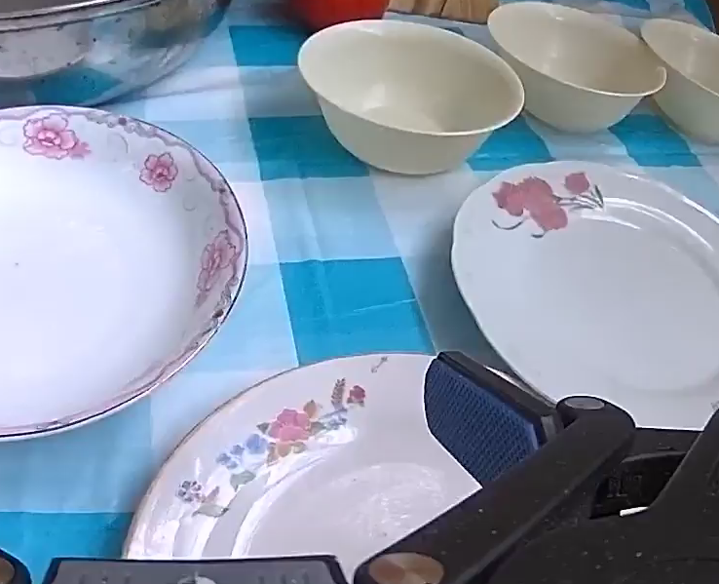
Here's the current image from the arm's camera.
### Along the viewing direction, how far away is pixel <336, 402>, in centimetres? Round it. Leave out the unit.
25

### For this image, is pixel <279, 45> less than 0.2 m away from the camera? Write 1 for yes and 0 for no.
0

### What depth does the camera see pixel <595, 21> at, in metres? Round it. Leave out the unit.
0.45

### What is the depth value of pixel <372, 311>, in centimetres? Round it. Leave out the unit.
30

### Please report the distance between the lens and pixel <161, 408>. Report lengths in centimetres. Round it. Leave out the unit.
25

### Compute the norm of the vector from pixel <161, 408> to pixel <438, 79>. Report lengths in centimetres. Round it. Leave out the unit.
24

